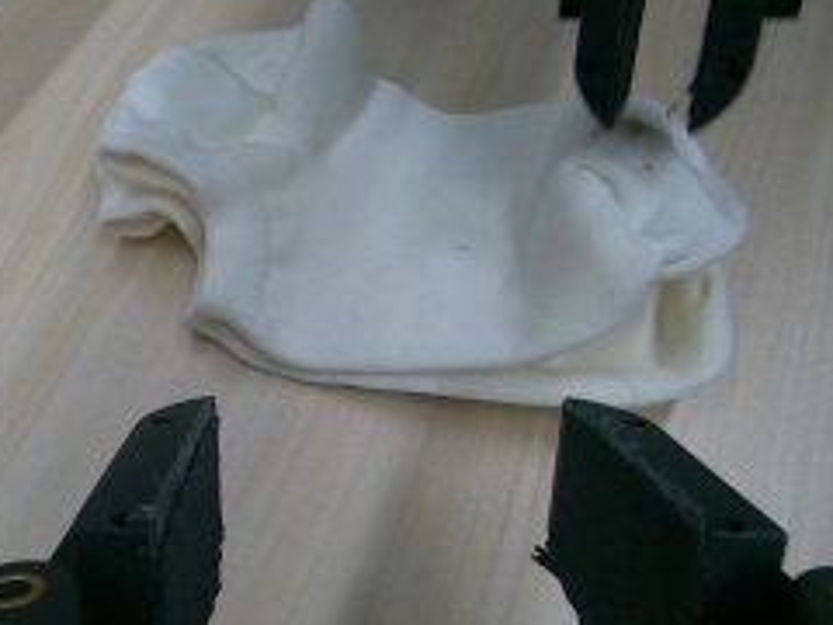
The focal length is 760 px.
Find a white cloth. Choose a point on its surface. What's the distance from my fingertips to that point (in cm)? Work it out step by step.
Where the fingertips would meet: at (387, 456), depth ≈ 11.4 cm
White cloth: at (449, 255), depth ≈ 18.4 cm
Ahead = object depth - fingertip depth = 18.4 - 11.4 = 7.0 cm
Right of the fingertips ≈ 2.1 cm
Down from the fingertips ≈ -4.4 cm
Total distance = sqrt(ahead^2 + right^2 + down^2) = sqrt(7.0^2 + 2.1^2 + (-4.4)^2) = 8.5 cm
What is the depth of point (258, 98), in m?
0.199
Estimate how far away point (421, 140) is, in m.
0.203
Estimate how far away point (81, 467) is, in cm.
16.5
